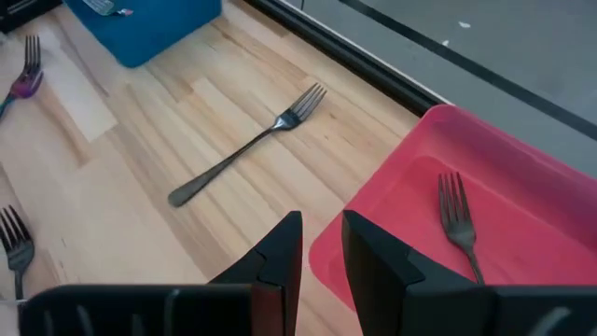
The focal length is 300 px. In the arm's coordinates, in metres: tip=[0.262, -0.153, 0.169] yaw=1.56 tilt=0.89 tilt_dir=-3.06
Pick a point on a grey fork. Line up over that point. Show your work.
Grey fork: pixel (457, 219)
Where the gripper would land: (332, 293)
Error right in the picture ≈ 0.116 m
Error up in the picture ≈ 0.059 m
Picture right, in the arm's axes = (cos(yaw), sin(yaw)) = (cos(1.56), sin(1.56)) = (0.011, 1.000)
Picture up, in the arm's axes = (-sin(yaw), cos(yaw)) = (-1.000, 0.011)
Move = error right × picture right + error up × picture up = 0.116 × (0.011, 1.000) + 0.059 × (-1.000, 0.011) = (-0.058, 0.117) m
New position = tip + move = (0.262, -0.153) + (-0.058, 0.117) = (0.204, -0.036) m
Length of the move = √((-0.058)² + 0.117²) = 0.131 m
Already lined up (within 0.02 m)? 0.131 ≥ 0.02, so no
